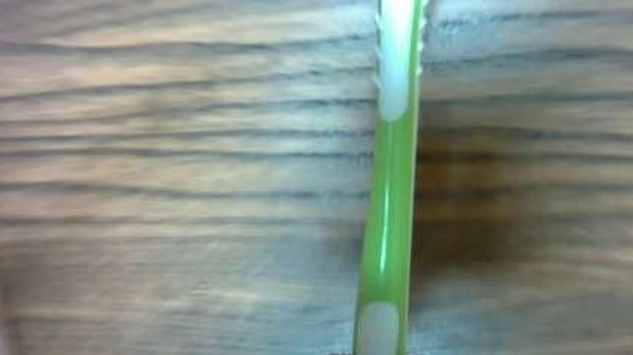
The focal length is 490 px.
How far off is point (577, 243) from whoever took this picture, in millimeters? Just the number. 110
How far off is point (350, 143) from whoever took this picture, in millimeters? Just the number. 118
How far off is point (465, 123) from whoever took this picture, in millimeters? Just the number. 111
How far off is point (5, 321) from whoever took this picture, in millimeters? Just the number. 146
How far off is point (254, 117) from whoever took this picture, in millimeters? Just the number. 122
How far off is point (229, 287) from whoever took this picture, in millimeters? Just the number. 131
